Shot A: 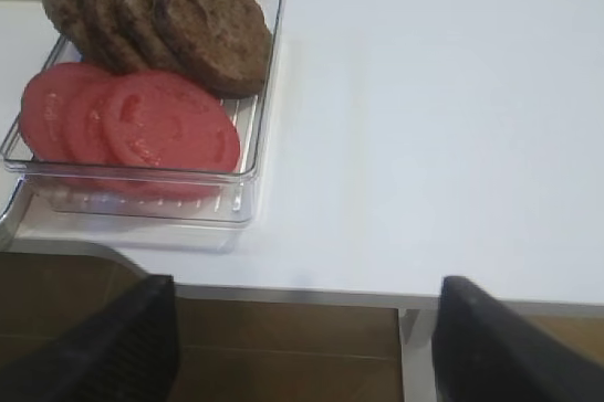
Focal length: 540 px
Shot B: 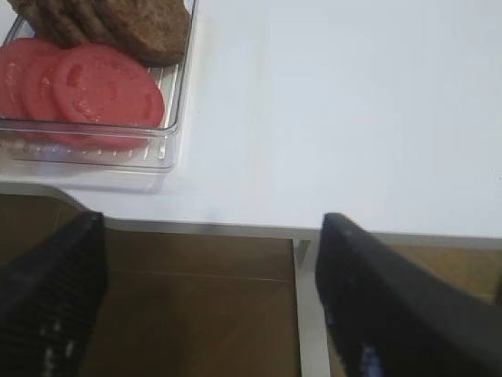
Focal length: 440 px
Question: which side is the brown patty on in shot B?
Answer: left

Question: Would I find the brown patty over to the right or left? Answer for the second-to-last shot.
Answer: left

